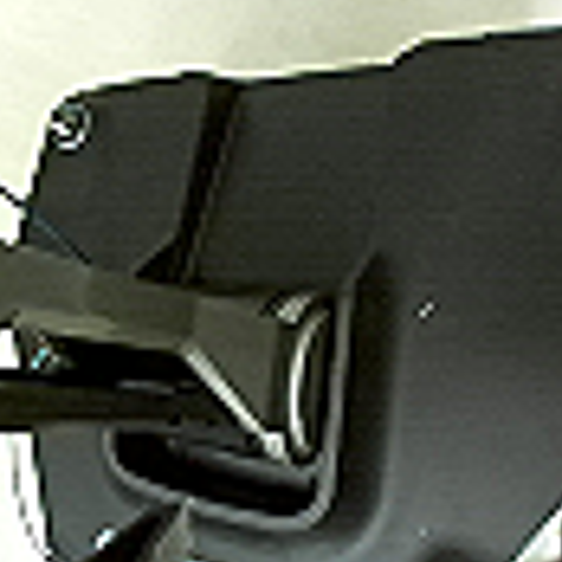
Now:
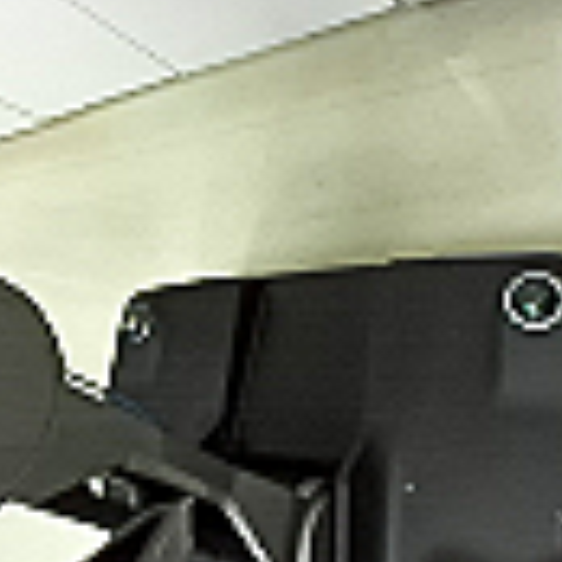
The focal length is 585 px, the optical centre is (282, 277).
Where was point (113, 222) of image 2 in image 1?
[42, 50]
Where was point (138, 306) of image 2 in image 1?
[75, 108]
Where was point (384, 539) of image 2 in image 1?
[390, 369]
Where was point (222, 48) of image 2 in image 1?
out of view
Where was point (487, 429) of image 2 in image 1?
[539, 235]
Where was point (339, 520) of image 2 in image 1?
[337, 339]
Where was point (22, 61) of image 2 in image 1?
out of view
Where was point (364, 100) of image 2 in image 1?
out of view
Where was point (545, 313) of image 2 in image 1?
out of view
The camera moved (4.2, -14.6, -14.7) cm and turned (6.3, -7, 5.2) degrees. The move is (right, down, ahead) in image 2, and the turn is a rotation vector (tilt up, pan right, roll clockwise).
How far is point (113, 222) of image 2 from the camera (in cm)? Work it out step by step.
Same point in image 1: (42, 50)
Lens distortion: small
With the camera's turn undone = (42, 50) rotated by (-6.3, 7, -5.2) degrees = (113, 147)
Disparity in y = 147 − 222 = -75 px
Pixels from centre = 147 − 277 = -130 px
Depth = (focal length × move down − pixels from centre × move ahead) ÷ disparity = (585 × (-14.6) − (-130) × (-14.7)) ÷ (-75) = (-8541 − 1911) ÷ (-75) = -10452 ÷ (-75) = 139.4 cm
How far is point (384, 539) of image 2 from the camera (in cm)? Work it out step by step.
Same point in image 1: (390, 369)
Lens distortion: small
With the camera's turn undone = (390, 369) rotated by (-6.3, 7, -5.2) degrees = (481, 426)
Disparity in y = 426 − 539 = -113 px
Pixels from centre = 426 − 277 = 149 px
Depth = (focal length × move down − pixels from centre × move ahead) ÷ disparity = (585 × (-14.6) − 149 × (-14.7)) ÷ (-113) = (-8541 − (-2190.3)) ÷ (-113) = -6350.7 ÷ (-113) = 56.2 cm
